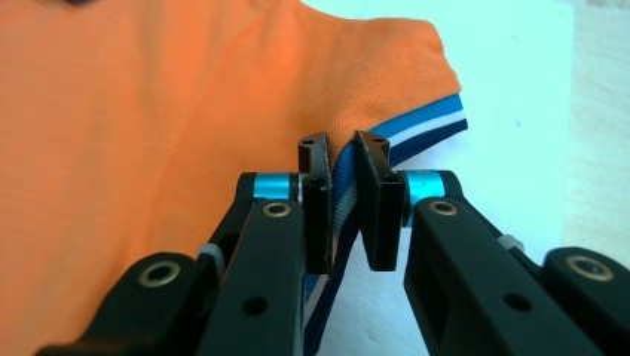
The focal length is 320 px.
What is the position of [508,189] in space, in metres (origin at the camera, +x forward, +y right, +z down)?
(0.149, 0.090, 0.005)

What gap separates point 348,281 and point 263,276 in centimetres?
8.1

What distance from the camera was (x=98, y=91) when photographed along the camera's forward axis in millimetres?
165

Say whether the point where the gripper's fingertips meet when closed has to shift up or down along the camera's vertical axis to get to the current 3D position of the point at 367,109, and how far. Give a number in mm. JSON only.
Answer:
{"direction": "up", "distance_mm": 33}

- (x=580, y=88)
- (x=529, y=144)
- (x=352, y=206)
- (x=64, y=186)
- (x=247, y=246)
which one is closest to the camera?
(x=247, y=246)

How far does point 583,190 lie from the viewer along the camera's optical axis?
0.160 m

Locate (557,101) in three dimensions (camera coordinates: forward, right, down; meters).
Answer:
(0.173, 0.131, -0.041)

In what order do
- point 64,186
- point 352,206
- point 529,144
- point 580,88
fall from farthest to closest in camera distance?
point 580,88 > point 529,144 > point 64,186 > point 352,206

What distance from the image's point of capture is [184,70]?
0.566ft

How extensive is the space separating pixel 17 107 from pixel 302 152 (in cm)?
15.8

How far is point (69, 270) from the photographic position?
12.1 centimetres

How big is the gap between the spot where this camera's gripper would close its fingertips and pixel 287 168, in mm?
41

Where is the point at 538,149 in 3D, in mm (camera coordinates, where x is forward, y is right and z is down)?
(159, 111, -14)

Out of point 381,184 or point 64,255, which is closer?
point 381,184

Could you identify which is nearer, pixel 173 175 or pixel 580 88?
pixel 173 175

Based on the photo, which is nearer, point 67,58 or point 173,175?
point 173,175

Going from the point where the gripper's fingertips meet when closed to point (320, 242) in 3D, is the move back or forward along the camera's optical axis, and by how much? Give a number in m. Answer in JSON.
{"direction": "back", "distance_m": 0.024}

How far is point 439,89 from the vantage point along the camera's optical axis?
0.133 m

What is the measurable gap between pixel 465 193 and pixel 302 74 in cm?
10.3

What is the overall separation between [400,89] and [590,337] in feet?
0.320

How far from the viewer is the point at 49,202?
135 millimetres

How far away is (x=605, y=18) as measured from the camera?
0.226 metres

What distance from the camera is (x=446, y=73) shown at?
136mm

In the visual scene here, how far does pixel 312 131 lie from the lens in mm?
153

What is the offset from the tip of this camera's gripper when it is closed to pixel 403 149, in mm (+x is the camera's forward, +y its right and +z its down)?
(23, 28, -18)

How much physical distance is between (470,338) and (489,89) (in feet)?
0.530

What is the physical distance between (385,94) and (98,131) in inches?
5.24
